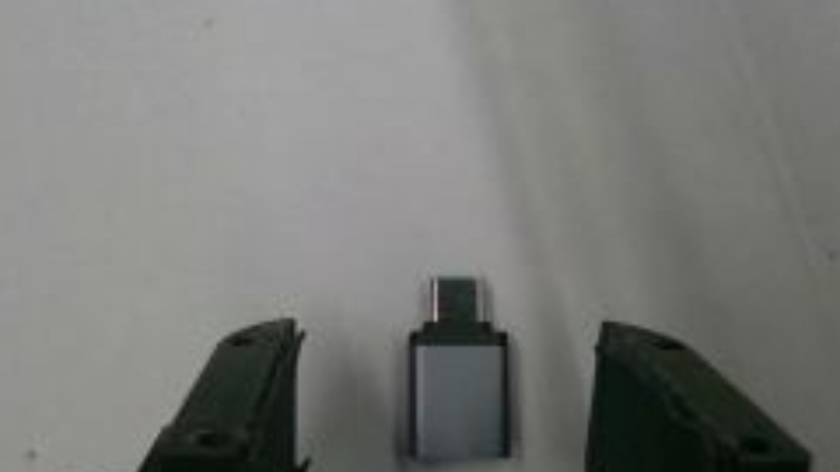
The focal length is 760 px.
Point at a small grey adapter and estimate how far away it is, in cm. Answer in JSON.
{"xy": [460, 393], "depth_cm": 11.1}
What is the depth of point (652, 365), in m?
0.082
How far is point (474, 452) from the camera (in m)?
0.110
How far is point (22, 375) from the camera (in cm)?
11.7
